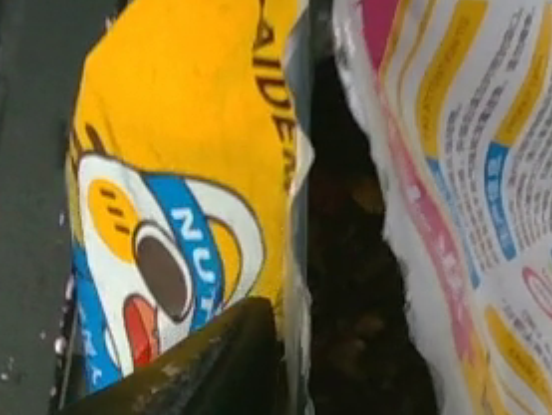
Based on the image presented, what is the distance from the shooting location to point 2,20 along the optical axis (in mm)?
399

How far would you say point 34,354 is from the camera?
404mm

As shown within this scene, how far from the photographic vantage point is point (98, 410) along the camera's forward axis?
9.8 centimetres

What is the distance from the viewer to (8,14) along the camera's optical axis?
39.9 centimetres

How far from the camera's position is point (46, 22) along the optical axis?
39.9 cm

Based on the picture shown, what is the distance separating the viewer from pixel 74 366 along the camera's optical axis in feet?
1.329

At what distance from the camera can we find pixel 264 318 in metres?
0.141

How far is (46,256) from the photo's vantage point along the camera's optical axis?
403 millimetres

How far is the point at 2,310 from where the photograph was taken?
40.4 cm

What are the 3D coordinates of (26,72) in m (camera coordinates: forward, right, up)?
(0.400, -0.106, 0.059)
